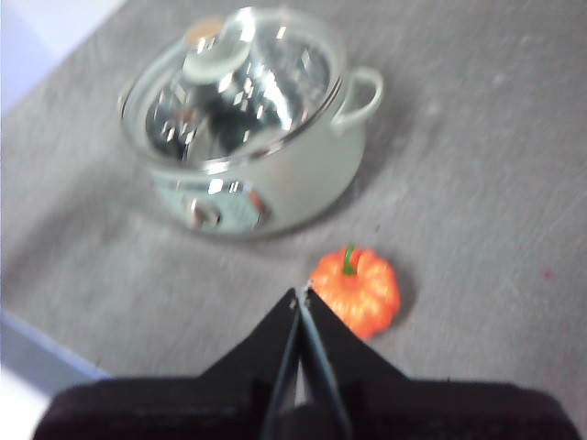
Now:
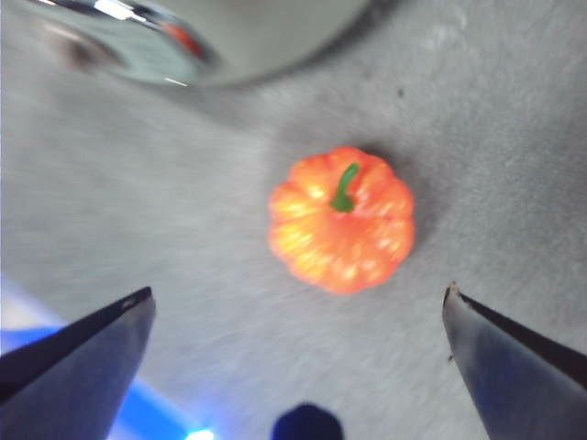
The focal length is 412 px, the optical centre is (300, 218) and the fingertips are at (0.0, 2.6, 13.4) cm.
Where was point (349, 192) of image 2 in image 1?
[352, 263]
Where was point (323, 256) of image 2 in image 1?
[342, 303]
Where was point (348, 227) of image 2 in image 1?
[355, 284]
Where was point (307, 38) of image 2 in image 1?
[318, 199]
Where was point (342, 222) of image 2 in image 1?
[351, 282]
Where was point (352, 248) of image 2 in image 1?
[359, 296]
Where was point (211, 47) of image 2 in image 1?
[269, 204]
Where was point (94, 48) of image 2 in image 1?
[211, 211]
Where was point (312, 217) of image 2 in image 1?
[332, 282]
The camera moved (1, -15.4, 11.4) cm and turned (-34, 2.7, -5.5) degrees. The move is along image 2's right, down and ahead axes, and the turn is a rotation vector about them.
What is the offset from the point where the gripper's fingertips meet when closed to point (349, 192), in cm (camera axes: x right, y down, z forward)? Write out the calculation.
In image 1: (352, 263)
Lens distortion: small
With the camera's turn undone = (352, 263) rotated by (34, -2.7, 5.5) degrees = (345, 7)
Parallax in y = 7 - 192 = -185 px
Pixels from centre = 7 - 218 = -211 px
Depth = (focal length · move down - pixels from centre · move ahead) / parallax = (412 · (-15.4) - (-211) · 11.4) / (-185) = (-6344.8 - (-2405.4)) / (-185) = -3939.4 / (-185) = 21.3 cm
Right of the camera = (x - centre x) · depth / focal length = (349 - 300) · 21.3 / 412 = 2.5 cm
Down from the camera = (y - centre y) · depth / focal length = (192 - 218) · 21.3 / 412 = -1.3 cm
Offset = (right, down, depth) - fingertips = (2.5, -1.3, 21.3) - (0.0, 2.6, 13.4) = (2.5, -3.9, 7.9) cm
Between the fingers? no
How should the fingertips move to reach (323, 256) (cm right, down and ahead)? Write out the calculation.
In image 1: (342, 303)
Lens distortion: small
With the camera's turn undone = (342, 303) rotated by (34, -2.7, 5.5) degrees = (327, 52)
Parallax in y = 52 - 256 = -204 px
Pixels from centre = 52 - 218 = -166 px
Depth = (focal length · move down - pixels from centre · move ahead) / parallax = (412 · (-15.4) - (-166) · 11.4) / (-204) = (-6344.8 - (-1892.4)) / (-204) = -4452.4 / (-204) = 21.8 cm
Right of the camera = (x - centre x) · depth / focal length = (323 - 300) · 21.8 / 412 = 1.2 cm
Down from the camera = (y - centre y) · depth / focal length = (256 - 218) · 21.8 / 412 = 2.0 cm
Offset = (right, down, depth) - fingertips = (1.2, 2.0, 21.8) - (0.0, 2.6, 13.4) = (1.2, -0.6, 8.4) cm
Between the fingers? no
